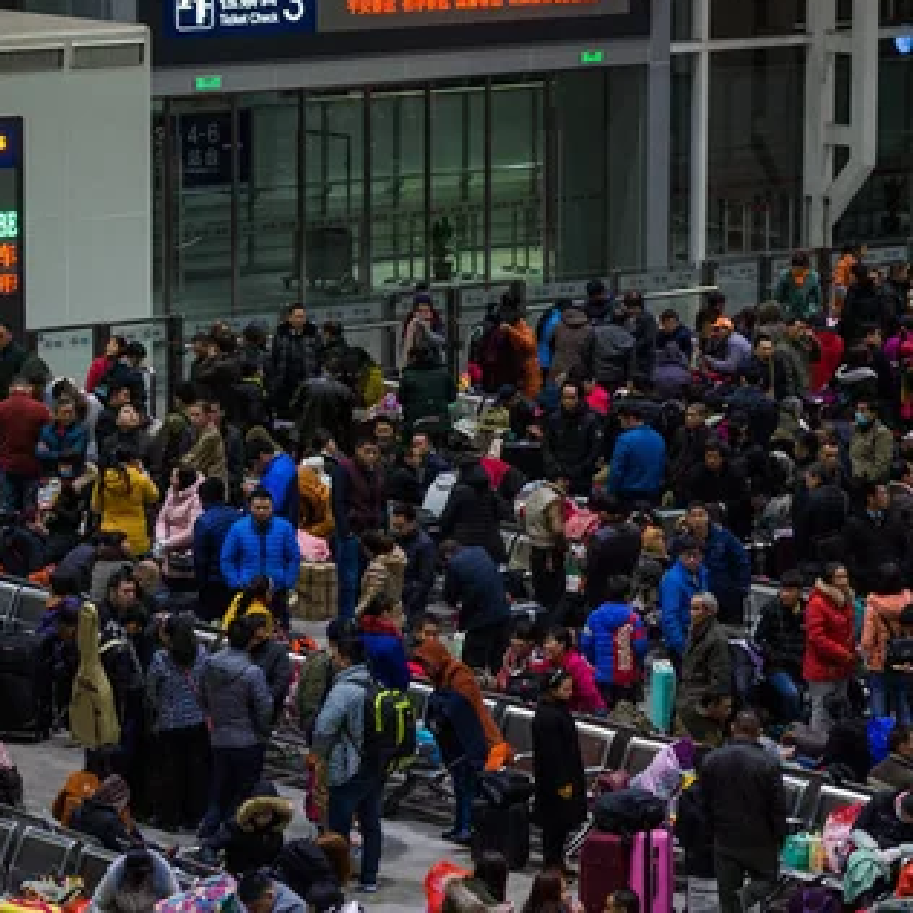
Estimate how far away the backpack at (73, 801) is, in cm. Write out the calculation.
Edge pixels: (91, 772), (54, 819)
Physical span ≈ 33.0 cm
Span in the image = sqrt((91 - 54)^2 + (819 - 772)^2) = 60 px
Focal length ≈ 3760 px
Distance = focal length * physical span / span in the image = 3760 * 33.0 / 60 = 2068.0 cm
